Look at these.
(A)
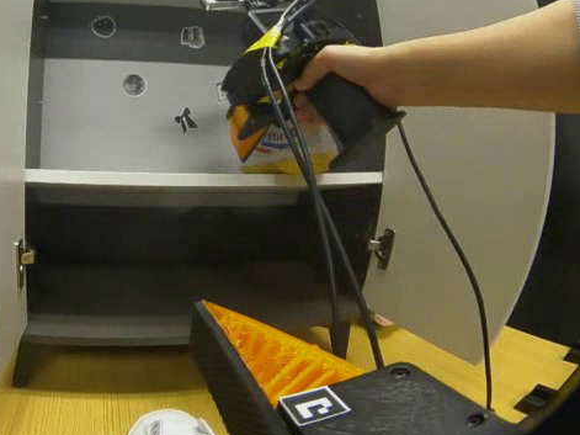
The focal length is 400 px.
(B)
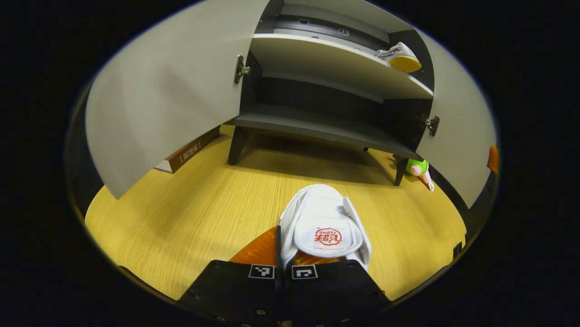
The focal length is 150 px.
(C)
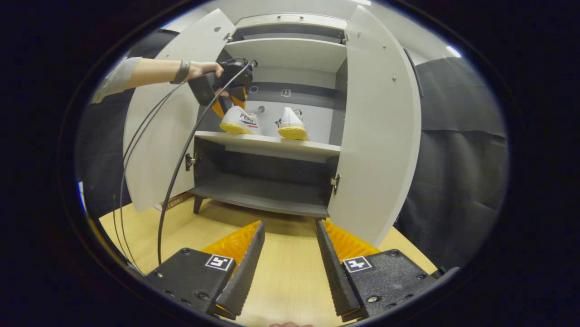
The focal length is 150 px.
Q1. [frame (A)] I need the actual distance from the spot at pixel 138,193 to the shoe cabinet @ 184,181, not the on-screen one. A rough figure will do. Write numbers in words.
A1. Twenty-six centimetres.

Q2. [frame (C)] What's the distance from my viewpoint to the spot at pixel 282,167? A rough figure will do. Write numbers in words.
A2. Sixty-three centimetres.

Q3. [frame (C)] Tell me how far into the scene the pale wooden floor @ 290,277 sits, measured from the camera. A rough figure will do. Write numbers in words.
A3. Twenty-four centimetres.

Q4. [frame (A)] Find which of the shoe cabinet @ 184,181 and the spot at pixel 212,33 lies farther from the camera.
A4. The spot at pixel 212,33.

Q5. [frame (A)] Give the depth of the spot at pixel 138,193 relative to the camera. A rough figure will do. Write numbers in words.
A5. Sixty-two centimetres.

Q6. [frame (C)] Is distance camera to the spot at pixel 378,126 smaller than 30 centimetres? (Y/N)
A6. Y.

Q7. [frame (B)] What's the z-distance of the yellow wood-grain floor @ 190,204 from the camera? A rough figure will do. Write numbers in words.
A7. Twenty centimetres.

